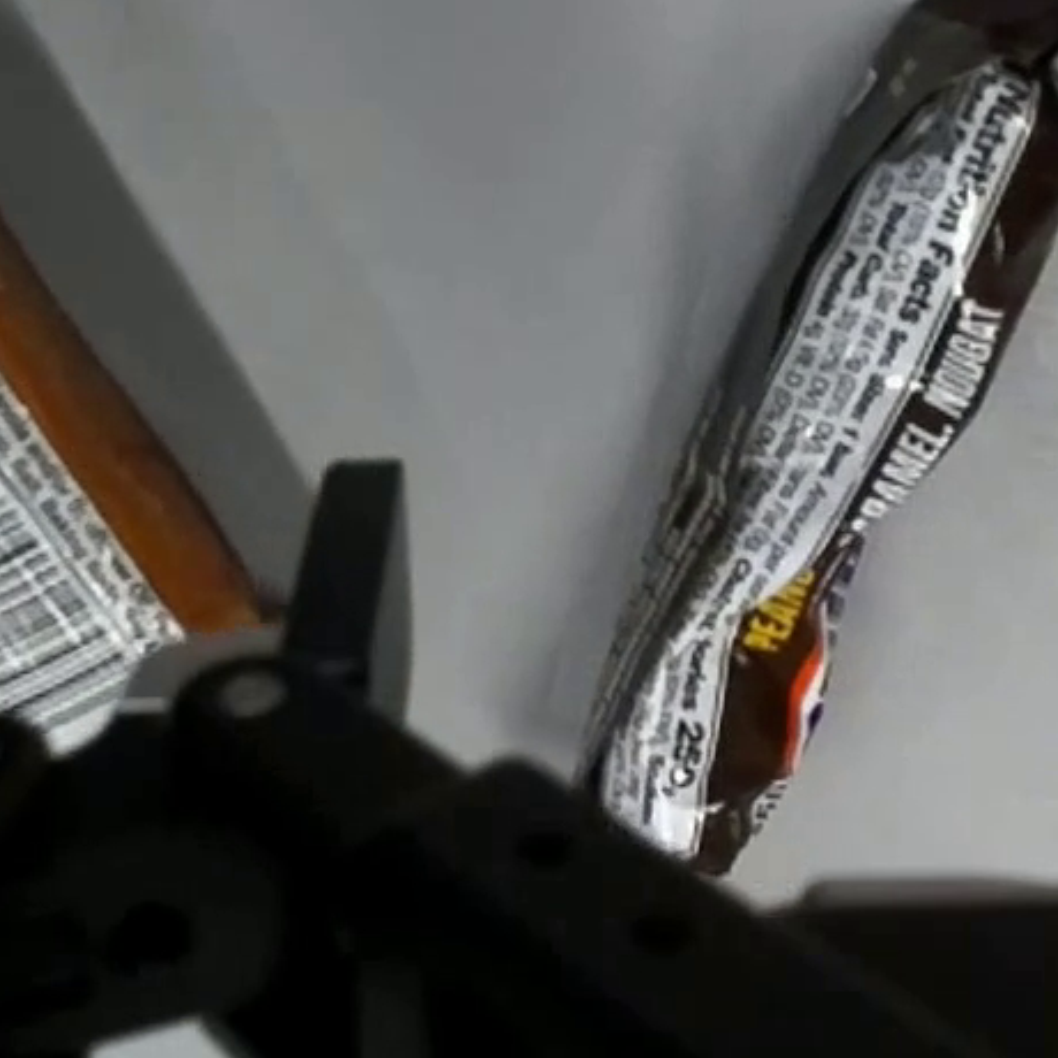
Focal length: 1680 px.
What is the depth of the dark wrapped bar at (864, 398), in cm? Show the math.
Actual span ≈ 3.1 cm
Edges: (735, 336), (954, 441)
Span in pixels = sqrt((954 - 735)^2 + (441 - 336)^2) = 243 px
Distance from the camera = focal length * actual span / span in pixels = 1680 * 3.1 / 243 = 21.4 cm
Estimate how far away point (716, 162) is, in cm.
22.6
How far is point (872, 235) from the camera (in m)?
0.20
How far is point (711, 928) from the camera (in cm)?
8.2
